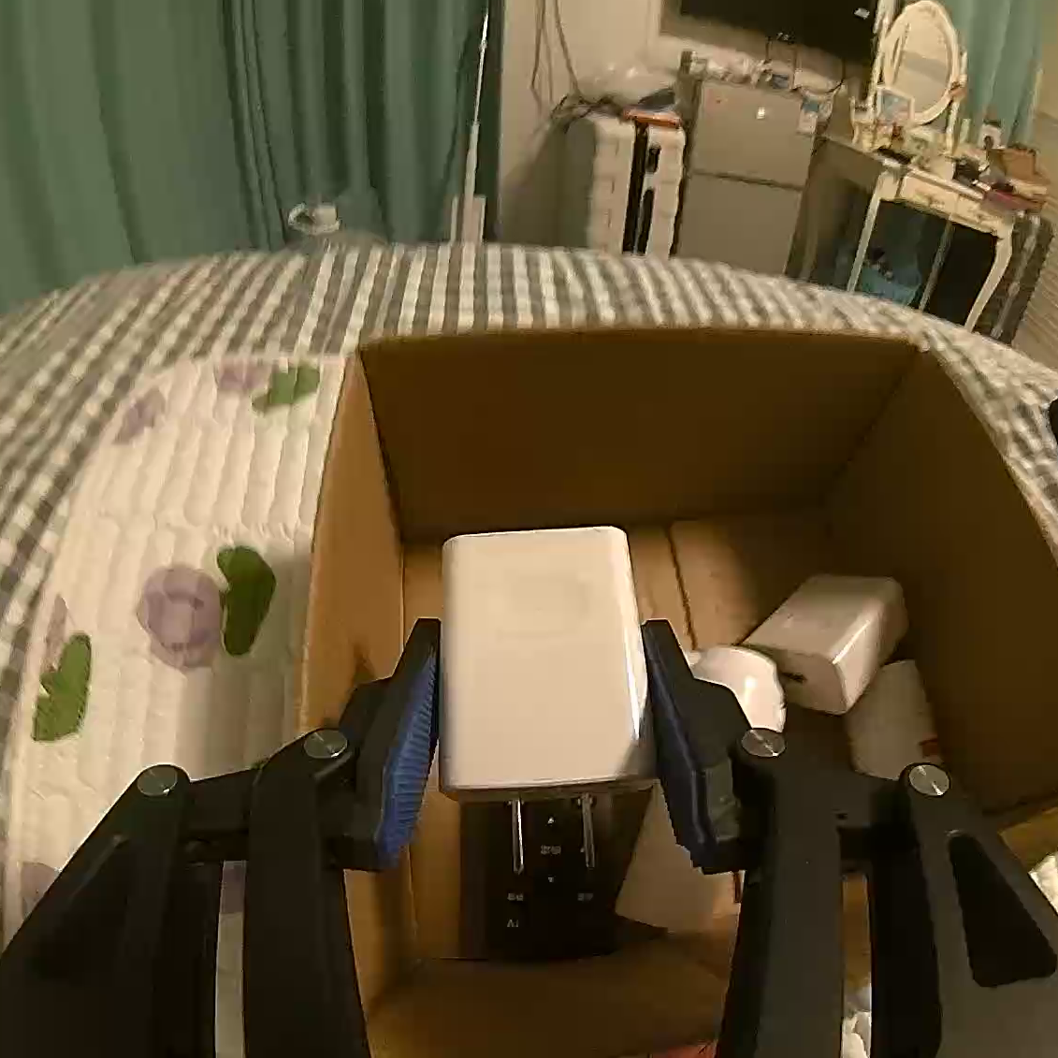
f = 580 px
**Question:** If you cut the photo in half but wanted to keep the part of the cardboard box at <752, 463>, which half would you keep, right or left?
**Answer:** Right.

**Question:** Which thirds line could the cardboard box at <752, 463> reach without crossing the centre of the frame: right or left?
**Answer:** Right.

